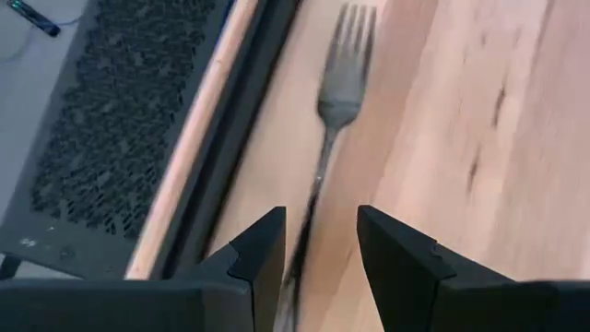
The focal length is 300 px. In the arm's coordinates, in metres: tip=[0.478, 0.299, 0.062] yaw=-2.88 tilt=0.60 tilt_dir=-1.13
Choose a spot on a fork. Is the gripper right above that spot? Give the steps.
Fork: at (343, 83)
Where the gripper would land: (328, 227)
Error right in the image ≈ 0.010 m
Error up in the image ≈ 0.081 m
Image right, in the arm's axes = (cos(yaw), sin(yaw)) = (cos(-2.88), sin(-2.88)) = (-0.966, -0.259)
Image up, in the arm's axes = (-sin(yaw), cos(yaw)) = (0.259, -0.966)
Move = error right × image right + error up × image up = 0.010 × (-0.966, -0.259) + 0.081 × (0.259, -0.966) = (0.011, -0.081) m
New position = tip + move = (0.478, 0.299) + (0.011, -0.081) = (0.489, 0.218) m
Distance to move = √(0.011² + (-0.081)²) = 0.082 m
Lined up (within 0.02 m)? 0.082 ≥ 0.02, so no
